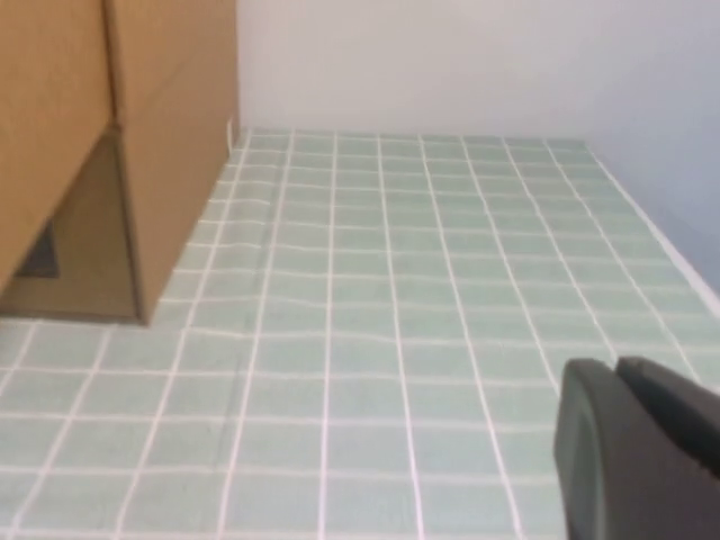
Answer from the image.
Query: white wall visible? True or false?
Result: True
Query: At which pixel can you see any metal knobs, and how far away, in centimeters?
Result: No metal knobs in view, so I can't say.
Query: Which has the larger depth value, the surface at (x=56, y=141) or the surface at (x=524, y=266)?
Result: The surface at (x=524, y=266) is the more distant one.
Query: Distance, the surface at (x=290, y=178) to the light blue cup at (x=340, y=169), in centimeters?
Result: The camera can't see the light blue cup from here.
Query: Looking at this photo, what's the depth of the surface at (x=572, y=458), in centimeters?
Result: Looks like 11.0 cm.
